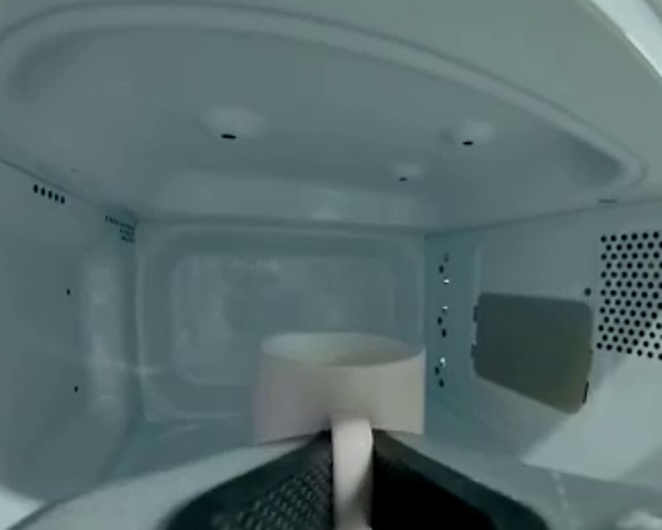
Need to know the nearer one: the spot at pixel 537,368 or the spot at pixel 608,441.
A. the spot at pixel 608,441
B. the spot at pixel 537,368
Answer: A
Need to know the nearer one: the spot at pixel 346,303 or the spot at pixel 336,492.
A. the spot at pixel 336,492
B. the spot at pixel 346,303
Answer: A
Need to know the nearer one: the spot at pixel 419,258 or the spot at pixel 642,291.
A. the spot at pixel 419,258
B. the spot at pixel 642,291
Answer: B
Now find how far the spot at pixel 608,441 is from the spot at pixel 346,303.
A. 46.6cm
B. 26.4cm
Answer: B
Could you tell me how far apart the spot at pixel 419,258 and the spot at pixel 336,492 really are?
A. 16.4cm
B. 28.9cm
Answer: B
